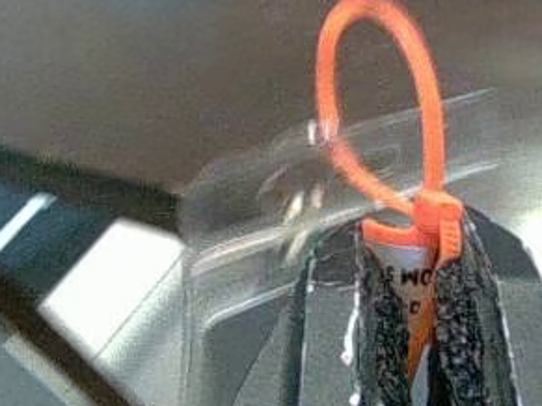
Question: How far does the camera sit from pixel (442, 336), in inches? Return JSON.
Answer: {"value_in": 3.2}

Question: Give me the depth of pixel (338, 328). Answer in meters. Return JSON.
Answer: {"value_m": 0.080}

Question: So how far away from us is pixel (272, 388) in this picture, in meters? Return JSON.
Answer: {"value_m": 0.077}

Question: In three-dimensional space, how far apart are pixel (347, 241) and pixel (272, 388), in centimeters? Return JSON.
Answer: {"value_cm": 2.4}

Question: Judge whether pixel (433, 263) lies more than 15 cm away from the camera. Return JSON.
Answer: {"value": false}

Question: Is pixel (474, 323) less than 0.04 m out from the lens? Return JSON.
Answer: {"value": false}

